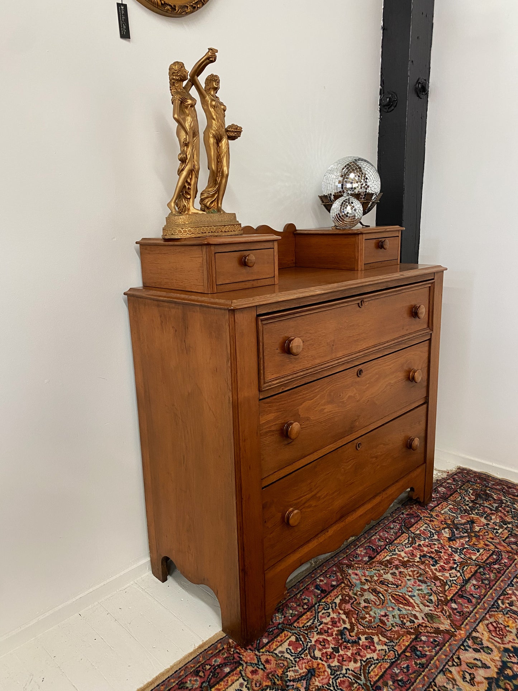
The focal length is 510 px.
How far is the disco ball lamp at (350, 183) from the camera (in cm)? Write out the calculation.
Edges: (318, 195), (381, 195)
Actual size ~ 24.7 cm
Apparent size = 381 - 318 = 63 px
Depth = focal length * actual size / apparent size = 510 * 24.7 / 63 = 200.0 cm
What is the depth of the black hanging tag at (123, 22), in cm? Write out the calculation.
Edges: (121, 2), (125, 39)
Actual size ~ 10.7 cm
Apparent size = sqrt((125 - 121)**2 + (39 - 2)**2) = 37 px
Depth = focal length * actual size / apparent size = 510 * 10.7 / 37 = 147.5 cm
